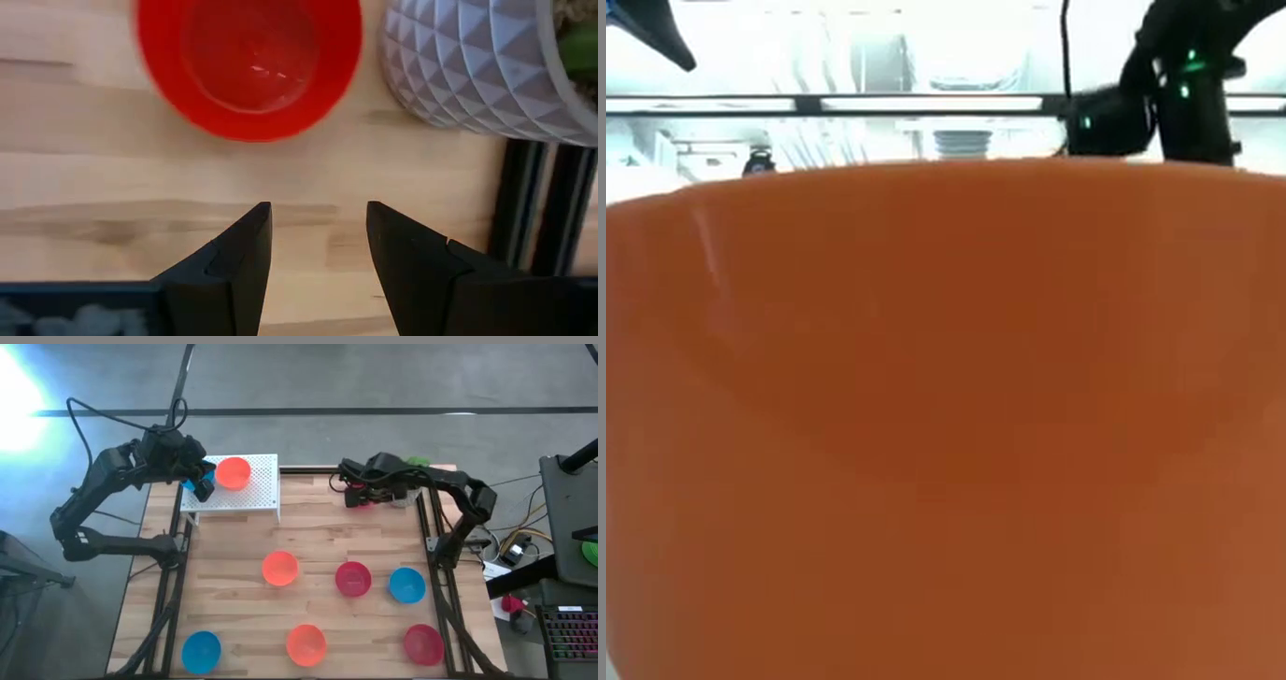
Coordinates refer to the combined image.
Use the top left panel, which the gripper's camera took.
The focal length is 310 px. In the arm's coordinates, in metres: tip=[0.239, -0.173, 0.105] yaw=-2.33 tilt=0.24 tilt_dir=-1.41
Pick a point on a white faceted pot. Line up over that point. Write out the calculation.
White faceted pot: pixel (481, 65)
Spot straight below the gripper: (288, 165)
Offset right in the picture ≈ 0.076 m
Offset up in the picture ≈ 0.058 m
Picture right, in the arm's axes = (cos(yaw), sin(yaw)) = (cos(-2.33), sin(-2.33)) = (-0.688, -0.725)
Picture up, in the arm's axes = (-sin(yaw), cos(yaw)) = (0.725, -0.688)
Move = offset right × picture right + offset up × picture up = 0.076 × (-0.688, -0.725) + 0.058 × (0.725, -0.688) = (-0.010, -0.095) m
Goal = tip + move = (0.239, -0.173) + (-0.010, -0.095) = (0.229, -0.268) m
Distance to move = √((-0.010)² + (-0.095)²) = 0.096 m
Lined up before the move (within 0.02 m)? 0.096 ≥ 0.02, so no
